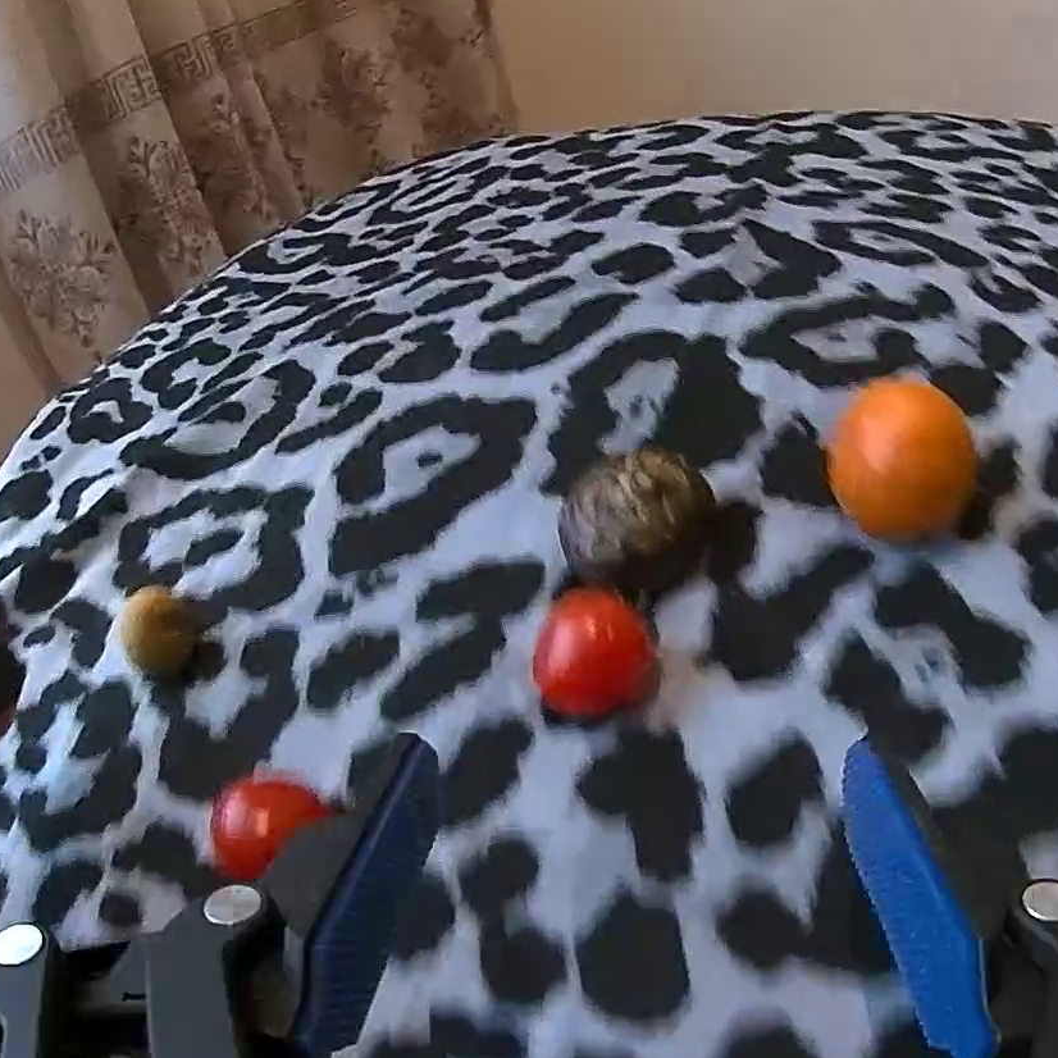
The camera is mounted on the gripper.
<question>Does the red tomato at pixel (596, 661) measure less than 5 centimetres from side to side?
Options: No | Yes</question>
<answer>Yes</answer>
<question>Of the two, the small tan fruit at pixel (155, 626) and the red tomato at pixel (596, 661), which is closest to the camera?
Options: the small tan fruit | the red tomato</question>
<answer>the red tomato</answer>
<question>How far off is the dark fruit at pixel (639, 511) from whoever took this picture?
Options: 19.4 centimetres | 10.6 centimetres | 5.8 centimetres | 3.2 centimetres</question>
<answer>19.4 centimetres</answer>
